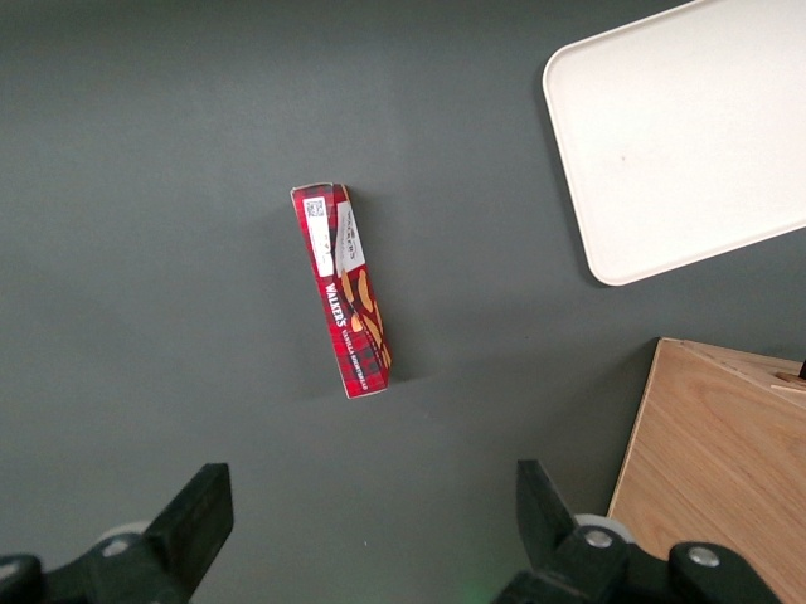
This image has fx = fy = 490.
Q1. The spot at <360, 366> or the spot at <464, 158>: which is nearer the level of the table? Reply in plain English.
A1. The spot at <464, 158> is lower.

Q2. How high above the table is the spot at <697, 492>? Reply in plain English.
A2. It's 139 millimetres up.

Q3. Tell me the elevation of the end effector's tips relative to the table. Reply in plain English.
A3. The drop is 414 millimetres.

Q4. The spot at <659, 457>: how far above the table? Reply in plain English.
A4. It's 71 millimetres up.

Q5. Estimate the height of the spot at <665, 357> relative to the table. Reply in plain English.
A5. It's 28 millimetres up.

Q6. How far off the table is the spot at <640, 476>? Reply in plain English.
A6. It's 49 millimetres up.

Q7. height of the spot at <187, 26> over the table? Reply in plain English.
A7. Its height is 0 millimetres.

